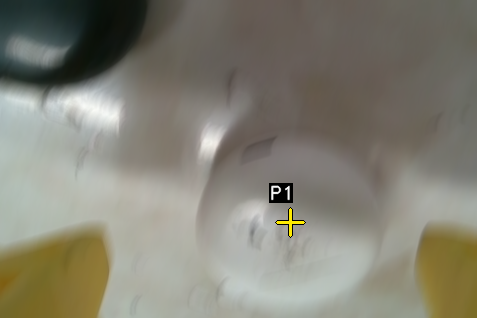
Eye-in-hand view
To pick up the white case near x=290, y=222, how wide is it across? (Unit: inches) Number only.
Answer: 1.9
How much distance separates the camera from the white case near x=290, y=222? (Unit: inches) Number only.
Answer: 3.7
